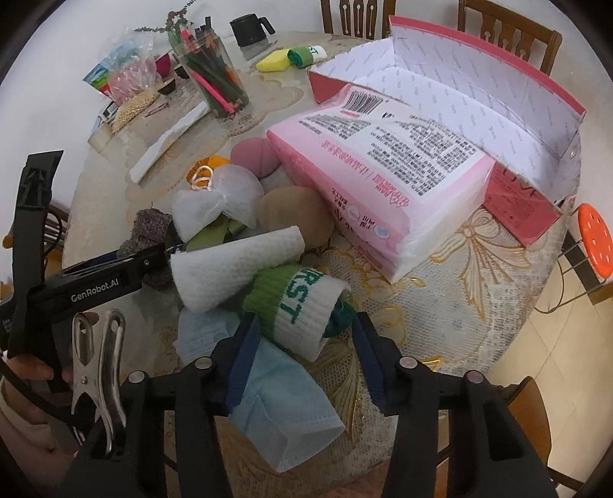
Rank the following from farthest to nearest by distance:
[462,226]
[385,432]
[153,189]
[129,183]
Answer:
[129,183] > [153,189] > [462,226] > [385,432]

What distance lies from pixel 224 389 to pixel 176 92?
2.255ft

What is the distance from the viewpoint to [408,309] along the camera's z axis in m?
0.14

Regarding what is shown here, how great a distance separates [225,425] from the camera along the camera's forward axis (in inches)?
5.23

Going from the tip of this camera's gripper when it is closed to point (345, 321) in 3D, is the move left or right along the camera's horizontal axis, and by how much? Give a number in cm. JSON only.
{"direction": "right", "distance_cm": 2.0}

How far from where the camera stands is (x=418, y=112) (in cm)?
12.7

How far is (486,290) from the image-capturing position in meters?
0.13

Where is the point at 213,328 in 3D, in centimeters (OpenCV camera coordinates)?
(-5.8, 4.4, 13.3)

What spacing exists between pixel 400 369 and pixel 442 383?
1.7 cm

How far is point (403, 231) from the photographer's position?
0.334 feet

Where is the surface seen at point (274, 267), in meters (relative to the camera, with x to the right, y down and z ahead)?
(-0.018, 0.006, 0.130)

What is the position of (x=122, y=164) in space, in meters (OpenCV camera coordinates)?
(-0.378, -0.190, 0.342)

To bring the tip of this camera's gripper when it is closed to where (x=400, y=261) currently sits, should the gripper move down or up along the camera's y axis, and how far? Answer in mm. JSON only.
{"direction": "up", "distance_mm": 34}

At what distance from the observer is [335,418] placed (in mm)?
101

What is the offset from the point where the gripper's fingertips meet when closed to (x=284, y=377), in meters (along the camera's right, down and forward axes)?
(-0.013, 0.027, -0.016)

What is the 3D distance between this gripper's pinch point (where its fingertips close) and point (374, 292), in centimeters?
4.9

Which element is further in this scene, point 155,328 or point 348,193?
point 155,328

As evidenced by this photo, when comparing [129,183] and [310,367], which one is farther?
[129,183]

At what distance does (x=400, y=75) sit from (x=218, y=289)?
1.135 ft

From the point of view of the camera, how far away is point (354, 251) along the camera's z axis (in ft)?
0.53

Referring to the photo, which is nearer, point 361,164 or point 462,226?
point 361,164

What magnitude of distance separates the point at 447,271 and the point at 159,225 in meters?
0.23

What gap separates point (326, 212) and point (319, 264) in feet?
0.12

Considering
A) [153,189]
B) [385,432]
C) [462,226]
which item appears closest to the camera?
[385,432]

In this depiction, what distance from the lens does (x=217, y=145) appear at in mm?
255

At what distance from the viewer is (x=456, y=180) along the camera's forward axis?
10.1 centimetres

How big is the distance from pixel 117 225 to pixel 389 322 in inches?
14.01
